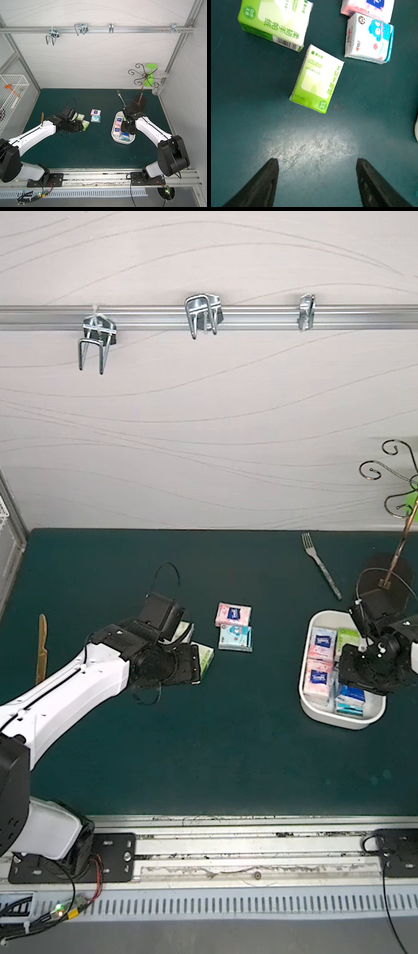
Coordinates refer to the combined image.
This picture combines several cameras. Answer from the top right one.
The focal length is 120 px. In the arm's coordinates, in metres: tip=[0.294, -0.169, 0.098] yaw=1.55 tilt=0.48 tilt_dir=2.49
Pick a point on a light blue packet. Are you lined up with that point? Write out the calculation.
Light blue packet: pixel (369, 37)
Going straight down, the gripper lands at: (301, 131)
Gap right in the picture ~ 0.094 m
Gap up in the picture ~ 0.128 m
Picture right, in the arm's axes = (cos(yaw), sin(yaw)) = (cos(1.55), sin(1.55)) = (0.021, 1.000)
Picture up, in the arm's axes = (-sin(yaw), cos(yaw)) = (-1.000, 0.021)
Move = gap right * picture right + gap up * picture up = 0.094 * (0.021, 1.000) + 0.128 * (-1.000, 0.021) = (-0.126, 0.097) m
New position = tip + move = (0.294, -0.169) + (-0.126, 0.097) = (0.168, -0.072) m
Length of the move = sqrt((-0.126)**2 + 0.097**2) = 0.159 m
Lined up (within 0.02 m)? 0.159 >= 0.02, so no
